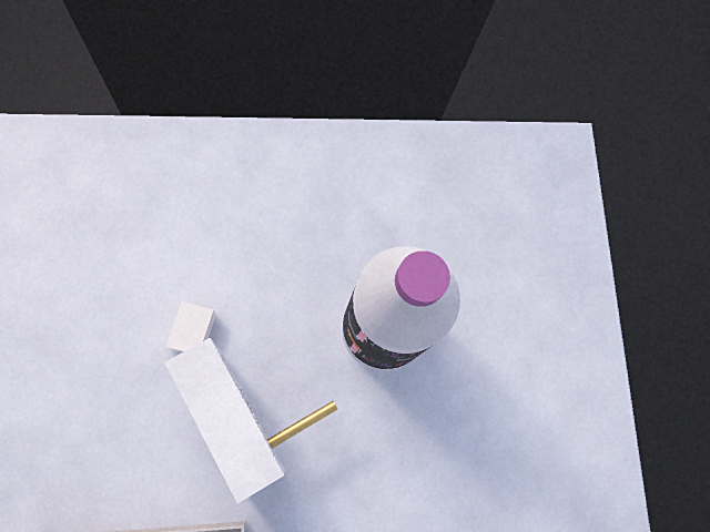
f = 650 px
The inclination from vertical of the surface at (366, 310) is 31 deg.
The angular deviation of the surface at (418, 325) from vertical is 31 deg.
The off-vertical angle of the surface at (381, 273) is 32 deg.
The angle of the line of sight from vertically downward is 17 deg.
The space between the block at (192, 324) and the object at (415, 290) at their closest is 10.2 cm.
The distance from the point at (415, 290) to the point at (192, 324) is 21.3 cm.
